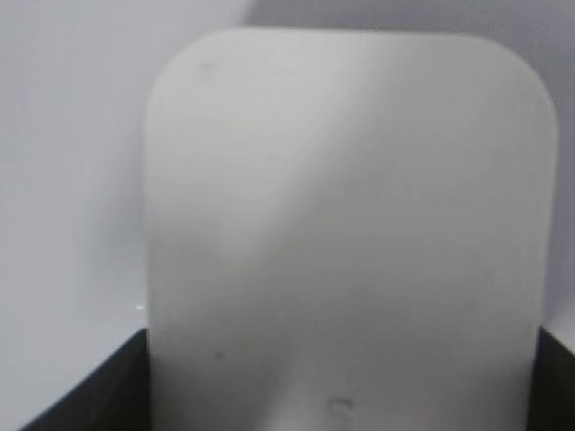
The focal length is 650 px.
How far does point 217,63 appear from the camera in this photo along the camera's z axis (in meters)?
0.10

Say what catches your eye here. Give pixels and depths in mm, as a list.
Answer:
- eraser (346,269): 97 mm

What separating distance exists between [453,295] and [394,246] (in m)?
0.01

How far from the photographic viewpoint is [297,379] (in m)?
0.10

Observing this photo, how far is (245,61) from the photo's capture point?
3.81 inches

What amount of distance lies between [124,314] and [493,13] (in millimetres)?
109

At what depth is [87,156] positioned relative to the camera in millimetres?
156

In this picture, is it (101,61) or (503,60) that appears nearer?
(503,60)

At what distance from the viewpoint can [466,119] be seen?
9.4cm

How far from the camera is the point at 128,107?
152 millimetres

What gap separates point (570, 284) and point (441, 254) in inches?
2.52

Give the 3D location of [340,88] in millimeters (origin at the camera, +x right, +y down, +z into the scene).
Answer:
(8, -19, 95)

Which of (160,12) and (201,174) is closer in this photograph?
(201,174)

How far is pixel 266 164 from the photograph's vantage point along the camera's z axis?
97 mm

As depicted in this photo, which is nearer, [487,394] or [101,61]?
[487,394]

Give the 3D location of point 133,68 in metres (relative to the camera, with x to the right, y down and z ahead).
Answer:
(-0.034, -0.033, 0.151)

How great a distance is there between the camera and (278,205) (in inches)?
3.85
